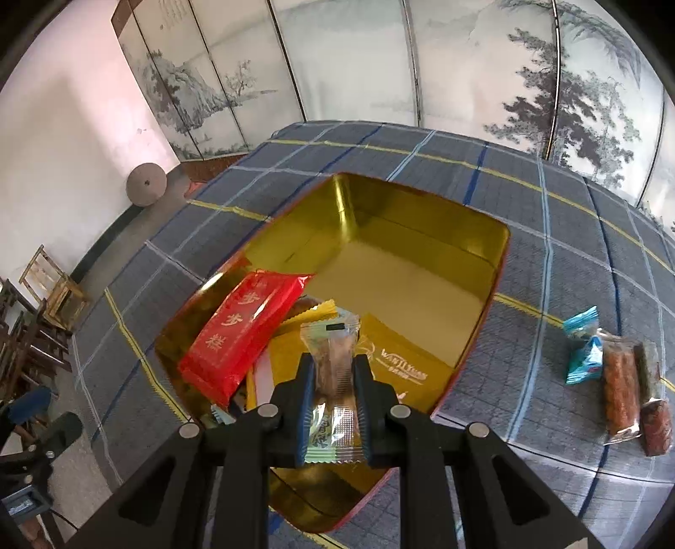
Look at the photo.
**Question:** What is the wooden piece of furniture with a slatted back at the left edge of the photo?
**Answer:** Chair

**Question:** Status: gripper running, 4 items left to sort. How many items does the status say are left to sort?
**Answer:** 4 items

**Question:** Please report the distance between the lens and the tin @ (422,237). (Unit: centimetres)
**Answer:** 23.3 centimetres

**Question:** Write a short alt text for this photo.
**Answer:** A black gripper holds a clear snack packet over a gold container on a table with a checked cloth.

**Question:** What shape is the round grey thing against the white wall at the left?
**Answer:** It looks like a flat, round disc.

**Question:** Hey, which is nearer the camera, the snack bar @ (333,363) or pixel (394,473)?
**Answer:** the snack bar @ (333,363)

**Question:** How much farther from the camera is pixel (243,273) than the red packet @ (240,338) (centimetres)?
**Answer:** 6.0 centimetres

